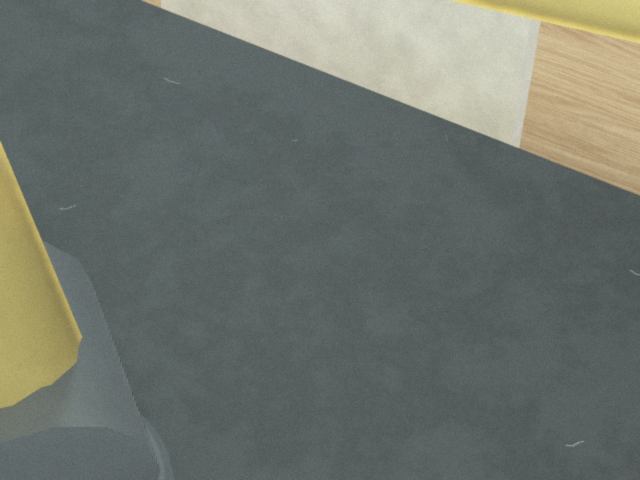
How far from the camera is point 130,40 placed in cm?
91.5

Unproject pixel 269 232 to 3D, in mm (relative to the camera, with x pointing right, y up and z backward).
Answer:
(-30, 4, -793)

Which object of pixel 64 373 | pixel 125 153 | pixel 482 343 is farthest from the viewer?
pixel 125 153

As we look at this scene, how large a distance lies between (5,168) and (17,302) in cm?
5.1

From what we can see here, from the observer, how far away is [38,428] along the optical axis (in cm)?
51.4

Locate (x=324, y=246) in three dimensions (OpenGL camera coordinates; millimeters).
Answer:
(3, -4, -786)

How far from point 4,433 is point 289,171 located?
1.154 feet

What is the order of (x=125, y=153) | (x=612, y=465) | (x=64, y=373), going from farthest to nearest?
1. (x=125, y=153)
2. (x=612, y=465)
3. (x=64, y=373)

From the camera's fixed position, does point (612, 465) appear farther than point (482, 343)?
No

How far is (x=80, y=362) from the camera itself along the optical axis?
547 mm

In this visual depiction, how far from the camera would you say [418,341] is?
0.74 metres

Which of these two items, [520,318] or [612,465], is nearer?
[612,465]

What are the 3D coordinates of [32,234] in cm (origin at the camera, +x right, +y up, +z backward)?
(-10.7, 0.2, -50.3)

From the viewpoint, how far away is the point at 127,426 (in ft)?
1.77

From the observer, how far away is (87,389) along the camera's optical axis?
53.7 cm

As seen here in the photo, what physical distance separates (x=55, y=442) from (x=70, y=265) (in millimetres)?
103

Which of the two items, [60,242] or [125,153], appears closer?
[60,242]

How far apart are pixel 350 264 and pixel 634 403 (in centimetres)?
17.7

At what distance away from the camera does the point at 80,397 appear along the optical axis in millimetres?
532

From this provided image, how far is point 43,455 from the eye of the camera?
0.52m

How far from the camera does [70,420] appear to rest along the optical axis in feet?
1.71

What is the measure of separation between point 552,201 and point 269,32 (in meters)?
1.14

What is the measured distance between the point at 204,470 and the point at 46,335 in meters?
0.18
